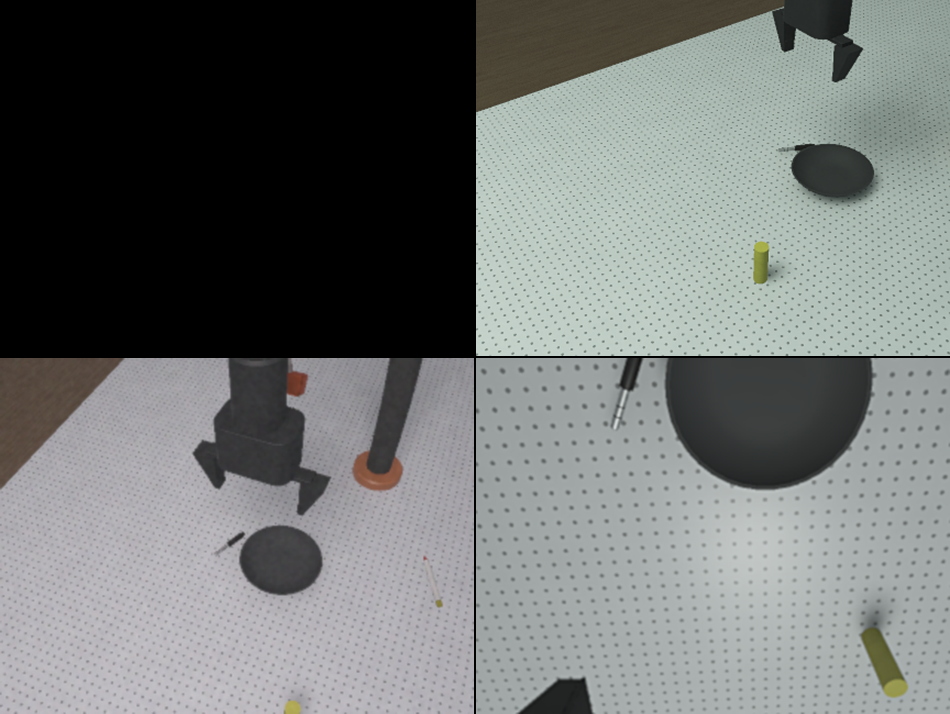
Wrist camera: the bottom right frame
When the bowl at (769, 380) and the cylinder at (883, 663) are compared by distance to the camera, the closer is the bowl.
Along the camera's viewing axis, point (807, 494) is 32.8 cm out.
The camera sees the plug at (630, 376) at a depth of 28.5 cm.
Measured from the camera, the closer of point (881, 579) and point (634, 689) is point (881, 579).
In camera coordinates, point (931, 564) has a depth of 35.3 cm.
